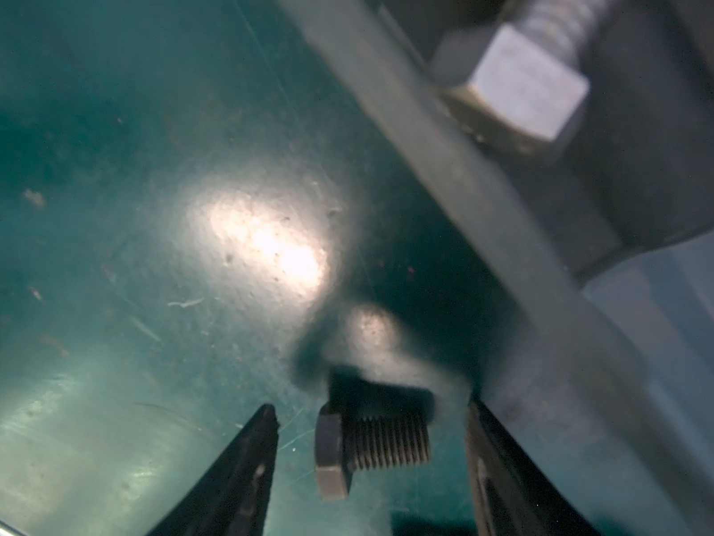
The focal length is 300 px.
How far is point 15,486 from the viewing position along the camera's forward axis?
182mm

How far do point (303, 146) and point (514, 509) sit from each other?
0.095m

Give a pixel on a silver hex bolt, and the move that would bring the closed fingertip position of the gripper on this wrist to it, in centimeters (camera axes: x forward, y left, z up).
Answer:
(515, 92), offset (-5.6, -2.0, 7.0)

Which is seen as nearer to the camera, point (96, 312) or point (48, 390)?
point (96, 312)

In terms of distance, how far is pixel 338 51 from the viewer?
0.063 metres

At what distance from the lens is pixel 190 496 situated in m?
0.071

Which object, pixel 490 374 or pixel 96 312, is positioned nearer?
pixel 490 374

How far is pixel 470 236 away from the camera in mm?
72

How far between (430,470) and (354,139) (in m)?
0.103

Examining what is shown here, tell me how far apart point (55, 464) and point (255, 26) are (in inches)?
8.61

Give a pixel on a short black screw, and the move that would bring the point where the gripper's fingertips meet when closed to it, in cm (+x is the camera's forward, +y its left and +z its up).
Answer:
(371, 446), offset (-0.5, -0.2, -0.2)

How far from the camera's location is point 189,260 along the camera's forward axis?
93mm

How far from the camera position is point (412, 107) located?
0.210ft

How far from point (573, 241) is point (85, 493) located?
0.247 metres

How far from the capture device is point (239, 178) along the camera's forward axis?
0.260 feet

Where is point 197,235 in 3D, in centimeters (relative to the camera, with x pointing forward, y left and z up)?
(8.9, 4.7, 0.9)

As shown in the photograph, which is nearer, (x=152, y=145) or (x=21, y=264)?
(x=152, y=145)

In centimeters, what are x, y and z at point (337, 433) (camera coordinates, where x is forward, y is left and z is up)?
(9.0, 0.6, -4.5)

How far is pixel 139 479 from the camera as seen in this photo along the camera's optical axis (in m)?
0.148
